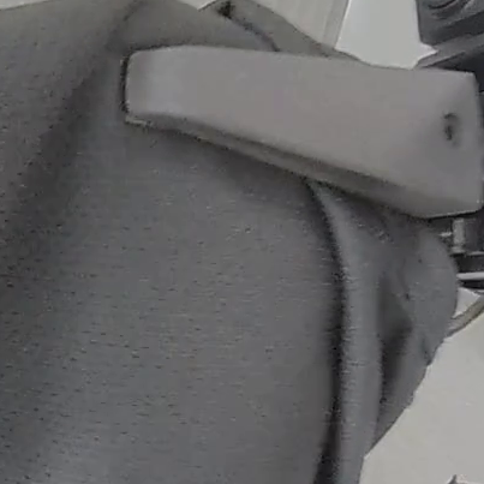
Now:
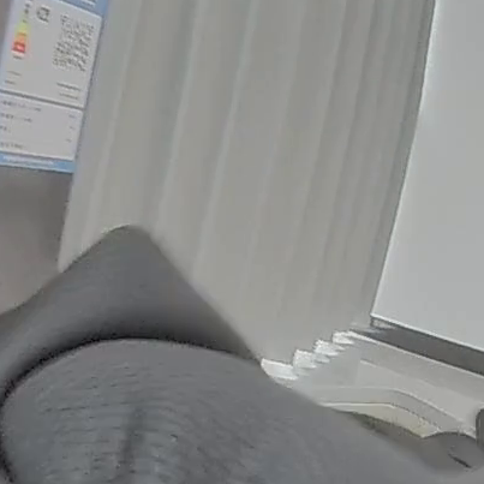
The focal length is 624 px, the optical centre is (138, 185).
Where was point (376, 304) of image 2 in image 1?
hidden
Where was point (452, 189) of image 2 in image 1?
hidden
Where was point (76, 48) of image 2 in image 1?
out of view
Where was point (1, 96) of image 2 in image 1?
out of view
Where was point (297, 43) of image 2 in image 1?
out of view
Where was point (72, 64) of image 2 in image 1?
out of view
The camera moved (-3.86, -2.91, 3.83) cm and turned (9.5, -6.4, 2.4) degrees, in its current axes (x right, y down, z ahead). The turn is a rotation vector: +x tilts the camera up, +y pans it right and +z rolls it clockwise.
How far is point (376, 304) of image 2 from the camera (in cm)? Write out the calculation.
Match in image 1: hidden, so can't triangulate
Depth ≈ 241.2 cm
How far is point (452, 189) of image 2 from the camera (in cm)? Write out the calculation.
Match in image 1: hidden, so can't triangulate
Depth ≈ 226.6 cm
